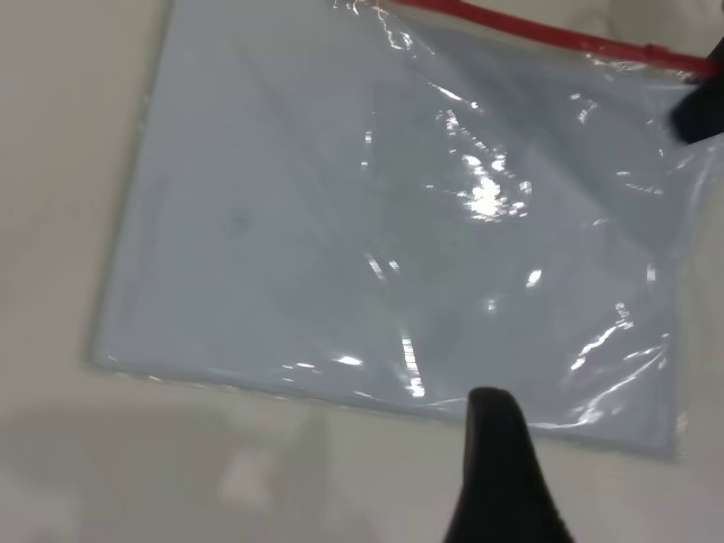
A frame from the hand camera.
What's the distance between the point at (300, 35) and the point at (484, 157)? Use meters. No need to be exact.
It comes to 0.12 meters.
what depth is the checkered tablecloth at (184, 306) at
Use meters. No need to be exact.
I can't see the checkered tablecloth here.
